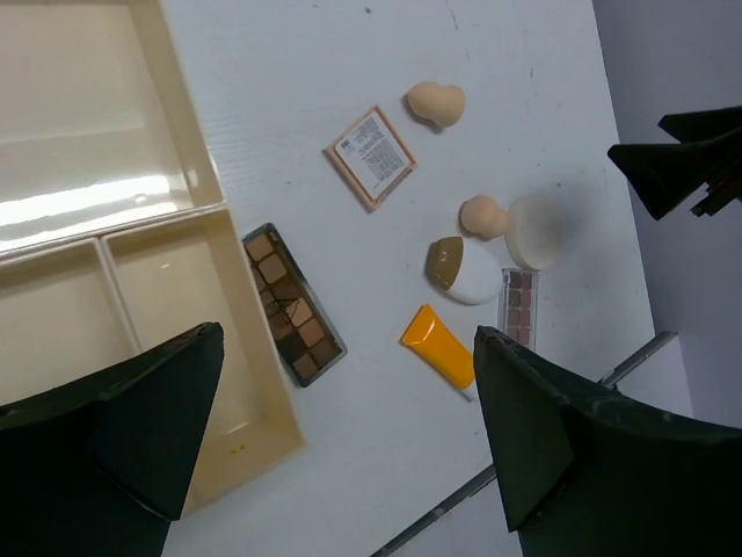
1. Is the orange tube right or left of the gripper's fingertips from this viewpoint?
Right.
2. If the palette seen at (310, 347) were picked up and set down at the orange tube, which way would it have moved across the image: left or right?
Right.
